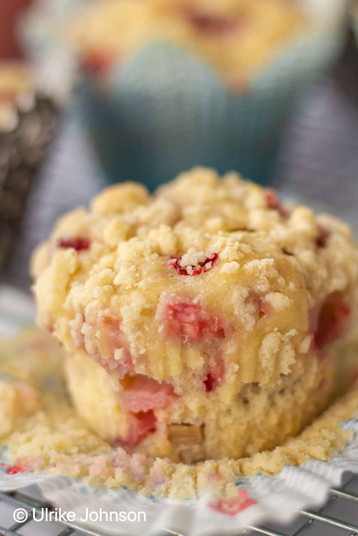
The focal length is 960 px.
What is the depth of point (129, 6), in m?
0.321
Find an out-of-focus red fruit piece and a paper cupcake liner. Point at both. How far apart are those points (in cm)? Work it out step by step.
Out-of-focus red fruit piece: at (145, 394), depth ≈ 18.6 cm
Paper cupcake liner: at (196, 112), depth ≈ 30.8 cm
Difference across the image ≈ 7.5 cm
Depth difference = 30.8 - 18.6 = 12.2 cm
Total distance = √(difference across the image² + depth difference²) = √(7.5² + 12.2²) = 14.3 cm
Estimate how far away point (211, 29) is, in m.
0.309
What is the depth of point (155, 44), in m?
0.289
